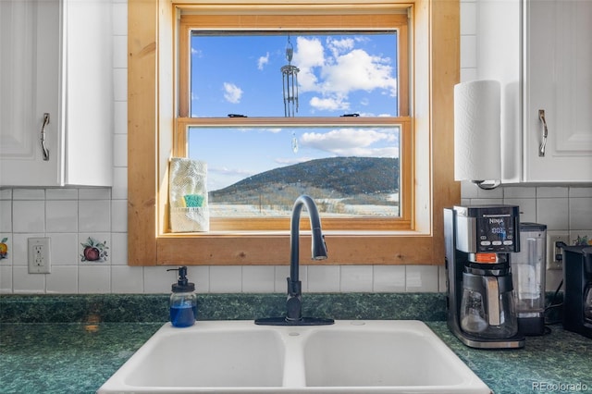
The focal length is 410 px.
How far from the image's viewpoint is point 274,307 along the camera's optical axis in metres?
1.41

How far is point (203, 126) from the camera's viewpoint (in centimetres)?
165

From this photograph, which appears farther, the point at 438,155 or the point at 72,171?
the point at 438,155

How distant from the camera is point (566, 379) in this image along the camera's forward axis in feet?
3.15

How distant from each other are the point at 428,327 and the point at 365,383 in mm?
271

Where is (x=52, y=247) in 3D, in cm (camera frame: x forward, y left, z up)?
(145, 87, -18)

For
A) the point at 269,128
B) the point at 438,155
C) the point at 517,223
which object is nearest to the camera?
the point at 517,223

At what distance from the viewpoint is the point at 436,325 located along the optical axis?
1.37 metres

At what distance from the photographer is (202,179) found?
1547 mm

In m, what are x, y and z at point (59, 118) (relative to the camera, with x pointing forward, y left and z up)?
(1.13, 0.66, 0.22)

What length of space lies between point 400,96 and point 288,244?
0.77 metres

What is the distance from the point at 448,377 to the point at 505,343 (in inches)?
8.1

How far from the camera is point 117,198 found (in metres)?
1.45

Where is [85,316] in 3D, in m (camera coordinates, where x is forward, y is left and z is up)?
(1.41, 0.73, -0.42)

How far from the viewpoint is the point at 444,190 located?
1418 mm

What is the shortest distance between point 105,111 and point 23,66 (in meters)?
0.28

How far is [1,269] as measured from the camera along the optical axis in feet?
4.75

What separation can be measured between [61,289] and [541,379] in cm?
150

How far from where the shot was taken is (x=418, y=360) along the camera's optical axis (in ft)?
4.13

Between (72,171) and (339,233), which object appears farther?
(339,233)

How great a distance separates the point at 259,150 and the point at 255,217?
0.28m

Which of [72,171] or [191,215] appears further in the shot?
[191,215]

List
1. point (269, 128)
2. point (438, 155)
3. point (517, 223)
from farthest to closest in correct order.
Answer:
point (269, 128) > point (438, 155) > point (517, 223)
